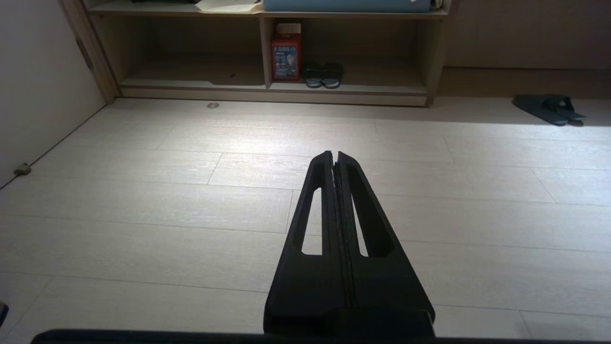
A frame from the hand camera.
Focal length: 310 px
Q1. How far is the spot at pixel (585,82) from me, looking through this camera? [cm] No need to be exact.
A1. 173

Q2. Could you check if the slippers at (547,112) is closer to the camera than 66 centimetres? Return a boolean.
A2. false

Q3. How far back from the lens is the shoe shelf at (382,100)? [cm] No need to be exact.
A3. 155

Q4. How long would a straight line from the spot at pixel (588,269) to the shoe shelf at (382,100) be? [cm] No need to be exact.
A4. 102

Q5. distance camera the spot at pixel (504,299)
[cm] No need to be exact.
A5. 79

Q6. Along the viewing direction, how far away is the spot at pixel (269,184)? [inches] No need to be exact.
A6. 45

